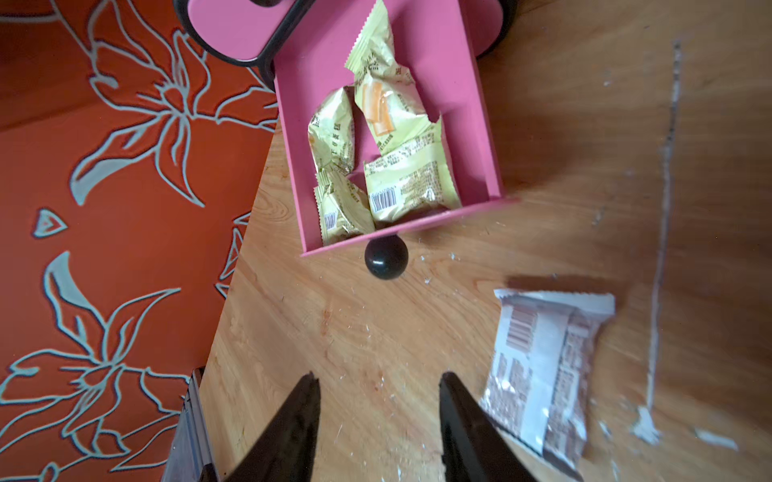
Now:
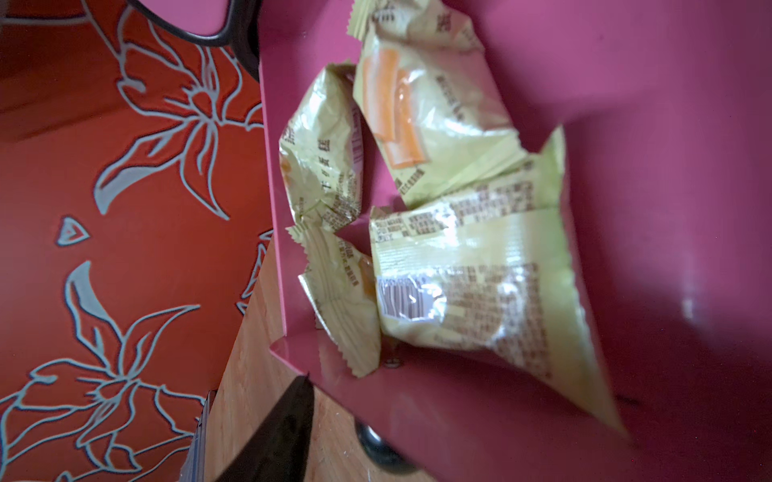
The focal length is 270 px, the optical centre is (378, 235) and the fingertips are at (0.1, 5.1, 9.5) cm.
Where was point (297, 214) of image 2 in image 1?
[319, 167]
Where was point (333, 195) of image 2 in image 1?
[338, 158]
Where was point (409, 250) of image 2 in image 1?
[387, 174]
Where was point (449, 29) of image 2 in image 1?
[400, 73]
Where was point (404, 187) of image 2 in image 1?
[383, 145]
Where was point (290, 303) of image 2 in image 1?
[308, 231]
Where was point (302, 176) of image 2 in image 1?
[320, 146]
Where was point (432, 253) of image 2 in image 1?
[398, 172]
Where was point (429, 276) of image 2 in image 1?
[397, 183]
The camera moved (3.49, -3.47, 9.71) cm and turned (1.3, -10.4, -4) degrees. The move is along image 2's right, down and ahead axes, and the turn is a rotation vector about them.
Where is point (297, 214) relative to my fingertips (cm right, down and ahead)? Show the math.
Same point in image 1: (319, 167)
Lens distortion: small
Without the rotation = (319, 167) rotated by (-1.3, 10.4, 4) degrees = (374, 173)
Shift in x = 374 - 297 = 77 px
Pixels from centre = 374 - 378 = -4 px
Depth = (focal length × move right - pixels from centre × move ahead) / shift = (270 × 3.49 - (-4) × 9.71) / 77 = (942.3 - (-38.84)) / 77 = 981.14 / 77 = 12.7 cm
Right of the camera = (x - centre x) × depth / focal length = (297 - 378) × 12.7 / 270 = -3.8 cm
Down from the camera = (y - centre y) × depth / focal length = (214 - 235) × 12.7 / 270 = -1.0 cm
From the fingertips = (right, down, depth) - fingertips = (-3.8, -1.0, 12.7) - (0.1, 5.1, 9.5) = (-3.9, -6.1, 3.2) cm
Between the fingers? no
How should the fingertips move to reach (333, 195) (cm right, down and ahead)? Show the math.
Same point in image 1: (338, 158)
Lens distortion: small
Without the rotation = (338, 158) rotated by (-1.3, 10.4, 4) degrees = (393, 164)
Shift in x = 393 - 333 = 60 px
Pixels from centre = 393 - 378 = 15 px
Depth = (focal length × move right - pixels from centre × move ahead) / shift = (270 × 3.49 - 15 × 9.71) / 60 = (942.3 - 145.65) / 60 = 796.65 / 60 = 13.3 cm
Right of the camera ≈ -2.2 cm
Down from the camera ≈ -1.8 cm
From the fingertips = (right, down, depth) - fingertips = (-2.2, -1.8, 13.3) - (0.1, 5.1, 9.5) = (-2.3, -6.9, 3.8) cm
Between the fingers? no
